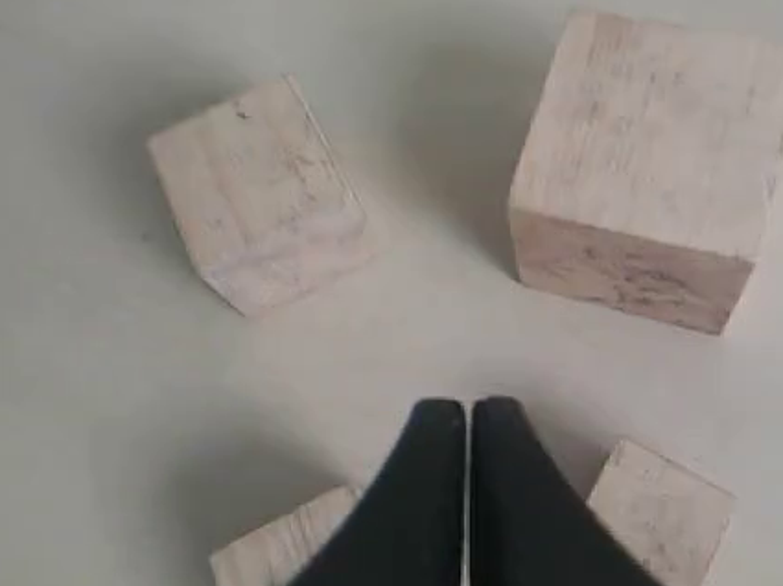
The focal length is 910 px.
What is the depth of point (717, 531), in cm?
27.2
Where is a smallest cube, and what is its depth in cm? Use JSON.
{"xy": [667, 518], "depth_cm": 27.5}
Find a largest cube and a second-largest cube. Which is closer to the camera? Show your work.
Largest cube: pixel (658, 164), depth ~ 27.7 cm
Second-largest cube: pixel (260, 194), depth ~ 30.6 cm
Compare the depths: 27.7 < 30.6
Closer to the camera: largest cube
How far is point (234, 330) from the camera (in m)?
0.358
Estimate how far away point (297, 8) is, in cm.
42.1
